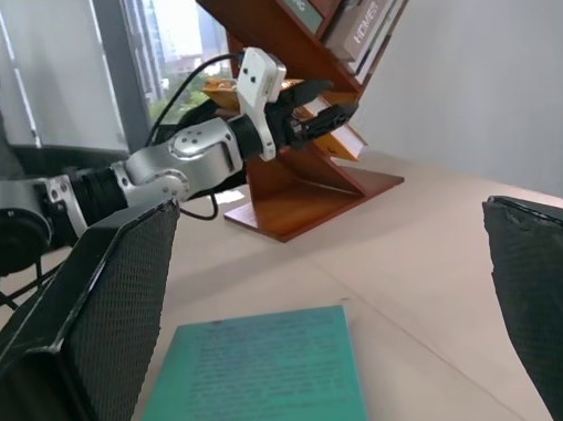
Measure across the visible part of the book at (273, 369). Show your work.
Actual span ~ 15.8 cm
Edge pixels: (163, 369), (356, 369)
Span in the image = 356 - 163 = 193 px
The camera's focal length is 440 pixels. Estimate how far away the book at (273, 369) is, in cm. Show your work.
Distance from the camera = focal length * actual span / span in the image = 440 * 15.8 / 193 = 36.0 cm
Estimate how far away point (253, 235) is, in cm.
63.7
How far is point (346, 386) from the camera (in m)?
0.311
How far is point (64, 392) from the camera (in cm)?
5.8
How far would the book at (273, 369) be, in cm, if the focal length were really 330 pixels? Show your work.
Distance from the camera = focal length * actual span / span in the image = 330 * 15.8 / 193 = 27.0 cm
